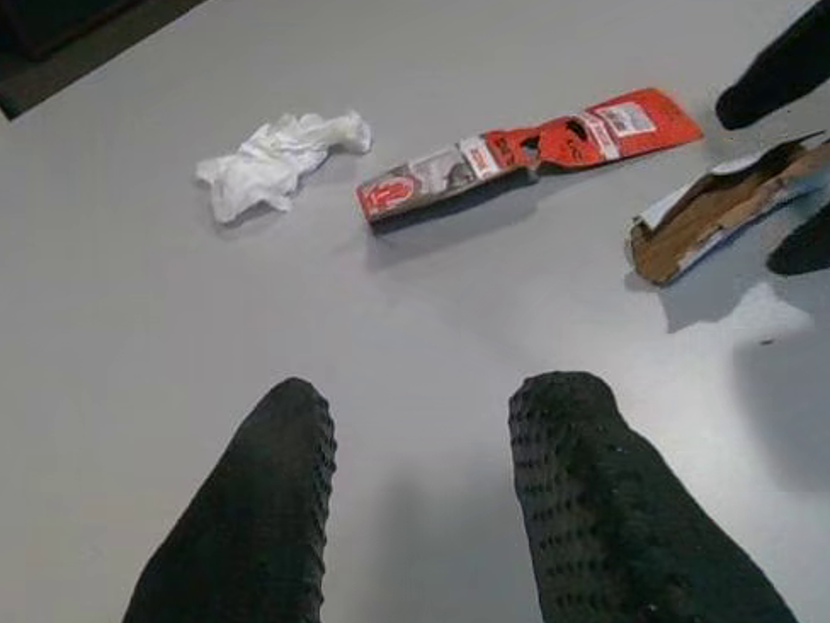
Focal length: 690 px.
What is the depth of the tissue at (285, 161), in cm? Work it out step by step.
Real size ≈ 9.5 cm
Edges: (212, 205), (362, 117)
Apparent size = √((362 - 212)² + (205 - 117)²) = 174 px
Distance from the camera = focal length · real size / apparent size = 690 · 9.5 / 174 = 37.7 cm
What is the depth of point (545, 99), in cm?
36.9
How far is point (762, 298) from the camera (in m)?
0.25
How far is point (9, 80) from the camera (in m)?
0.96
